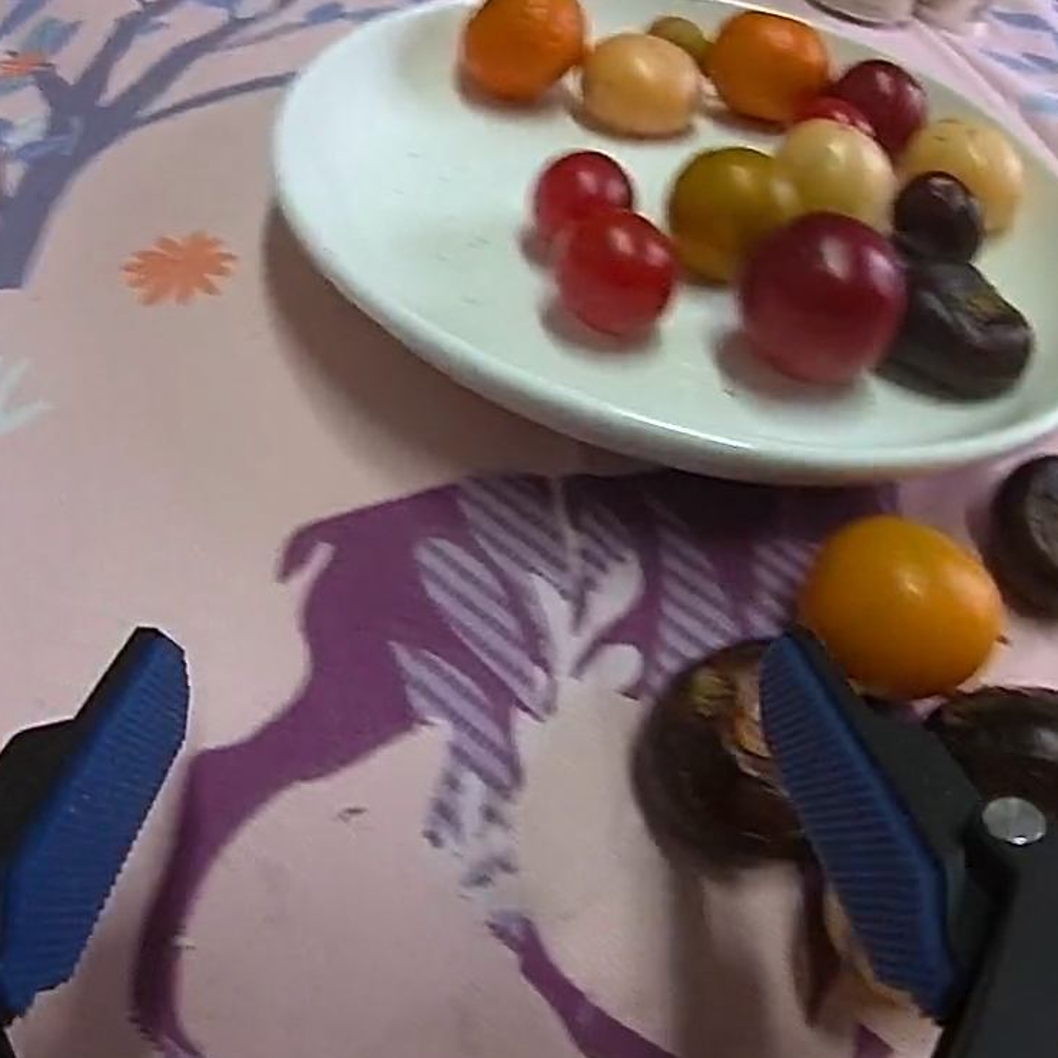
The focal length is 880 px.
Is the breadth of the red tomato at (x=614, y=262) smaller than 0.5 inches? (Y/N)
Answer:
N
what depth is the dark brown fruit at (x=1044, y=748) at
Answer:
The depth is 5 inches.
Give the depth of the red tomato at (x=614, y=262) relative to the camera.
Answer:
Close to 8 inches.
